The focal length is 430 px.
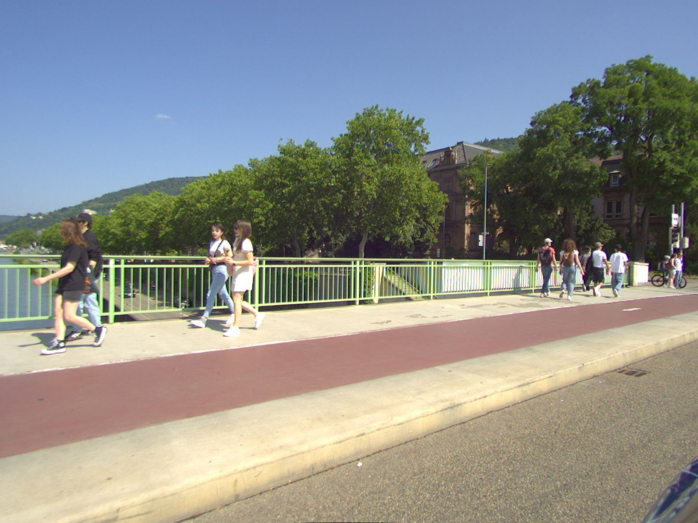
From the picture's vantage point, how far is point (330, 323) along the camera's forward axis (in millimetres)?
7553

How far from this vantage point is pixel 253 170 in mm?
48637

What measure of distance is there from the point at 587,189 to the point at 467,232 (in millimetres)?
28541

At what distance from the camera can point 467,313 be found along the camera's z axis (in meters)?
9.10

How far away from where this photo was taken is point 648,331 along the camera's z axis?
7.77 meters

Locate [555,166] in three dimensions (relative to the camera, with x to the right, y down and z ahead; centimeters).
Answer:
(2315, -1030, 4846)

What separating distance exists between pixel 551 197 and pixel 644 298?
33535mm

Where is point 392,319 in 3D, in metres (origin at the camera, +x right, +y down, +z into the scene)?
(0.82, 1.04, 8.15)

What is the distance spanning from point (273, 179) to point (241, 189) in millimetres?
8469

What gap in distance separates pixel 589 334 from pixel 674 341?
5.14 feet

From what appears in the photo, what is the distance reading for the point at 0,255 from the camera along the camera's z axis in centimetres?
607

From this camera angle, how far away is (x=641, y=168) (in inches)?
1694

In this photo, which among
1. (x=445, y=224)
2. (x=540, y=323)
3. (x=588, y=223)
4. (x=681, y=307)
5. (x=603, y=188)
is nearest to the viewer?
(x=540, y=323)

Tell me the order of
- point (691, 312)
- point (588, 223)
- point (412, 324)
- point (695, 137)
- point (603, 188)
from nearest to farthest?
point (412, 324) < point (691, 312) < point (695, 137) < point (603, 188) < point (588, 223)

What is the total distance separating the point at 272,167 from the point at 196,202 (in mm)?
19034

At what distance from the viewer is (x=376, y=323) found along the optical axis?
7.67 m

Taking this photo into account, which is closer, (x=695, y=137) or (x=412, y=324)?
(x=412, y=324)

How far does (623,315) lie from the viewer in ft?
30.5

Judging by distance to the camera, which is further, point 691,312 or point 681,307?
point 681,307

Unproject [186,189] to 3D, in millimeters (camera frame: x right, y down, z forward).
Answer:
(-25771, -10960, 68554)

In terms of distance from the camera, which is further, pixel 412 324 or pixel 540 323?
pixel 540 323

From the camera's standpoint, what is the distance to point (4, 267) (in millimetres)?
6114

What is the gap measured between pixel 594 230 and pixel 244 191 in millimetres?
45714
